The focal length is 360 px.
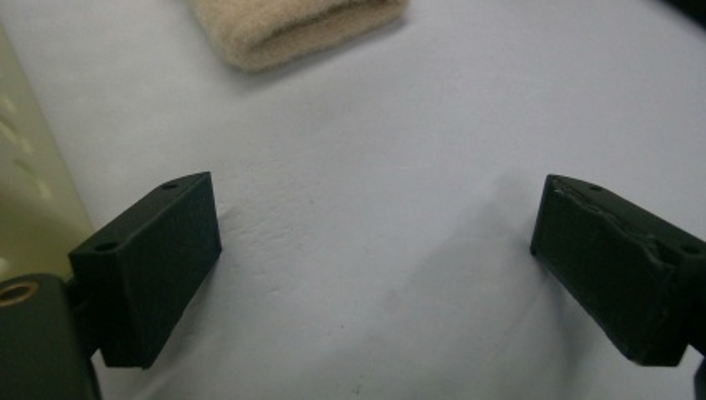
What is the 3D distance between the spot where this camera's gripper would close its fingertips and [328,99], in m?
0.042

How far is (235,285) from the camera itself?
96 mm

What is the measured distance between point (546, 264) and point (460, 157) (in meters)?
0.040

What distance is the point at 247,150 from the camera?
0.374 feet

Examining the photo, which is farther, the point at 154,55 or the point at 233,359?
the point at 154,55

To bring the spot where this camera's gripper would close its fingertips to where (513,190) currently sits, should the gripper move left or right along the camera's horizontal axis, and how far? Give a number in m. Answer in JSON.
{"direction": "right", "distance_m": 0.039}

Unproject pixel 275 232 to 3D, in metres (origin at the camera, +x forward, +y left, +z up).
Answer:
(0.103, 0.022, -0.009)

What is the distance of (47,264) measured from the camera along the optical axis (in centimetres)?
8.6

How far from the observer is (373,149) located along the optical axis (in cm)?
11.5

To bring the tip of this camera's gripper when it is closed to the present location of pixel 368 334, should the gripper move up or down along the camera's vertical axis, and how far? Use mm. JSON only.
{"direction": "down", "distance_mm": 32}

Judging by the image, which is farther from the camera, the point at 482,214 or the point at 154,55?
the point at 154,55

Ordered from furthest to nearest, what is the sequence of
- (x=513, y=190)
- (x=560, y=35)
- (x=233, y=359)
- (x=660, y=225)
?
1. (x=560, y=35)
2. (x=513, y=190)
3. (x=233, y=359)
4. (x=660, y=225)

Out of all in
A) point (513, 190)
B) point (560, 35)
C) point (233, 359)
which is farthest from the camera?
point (560, 35)

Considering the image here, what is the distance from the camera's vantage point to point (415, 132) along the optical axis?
119 mm

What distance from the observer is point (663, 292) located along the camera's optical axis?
0.057 meters

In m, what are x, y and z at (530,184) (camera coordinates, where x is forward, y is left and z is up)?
(0.112, -0.055, 0.005)

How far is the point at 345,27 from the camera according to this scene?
12.9 centimetres

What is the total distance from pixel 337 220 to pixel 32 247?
0.237 ft

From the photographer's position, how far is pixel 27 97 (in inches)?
4.45

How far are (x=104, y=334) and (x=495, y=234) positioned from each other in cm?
9.5

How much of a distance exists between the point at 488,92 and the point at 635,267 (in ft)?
0.270

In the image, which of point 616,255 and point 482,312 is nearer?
point 616,255

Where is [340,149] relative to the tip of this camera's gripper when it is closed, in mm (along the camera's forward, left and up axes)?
(3, 14, 18)

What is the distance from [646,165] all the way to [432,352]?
3.69 inches

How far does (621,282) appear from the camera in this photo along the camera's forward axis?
0.065m

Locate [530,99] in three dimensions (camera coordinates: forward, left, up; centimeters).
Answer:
(12.6, -6.2, 3.6)

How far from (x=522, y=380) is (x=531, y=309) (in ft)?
0.060
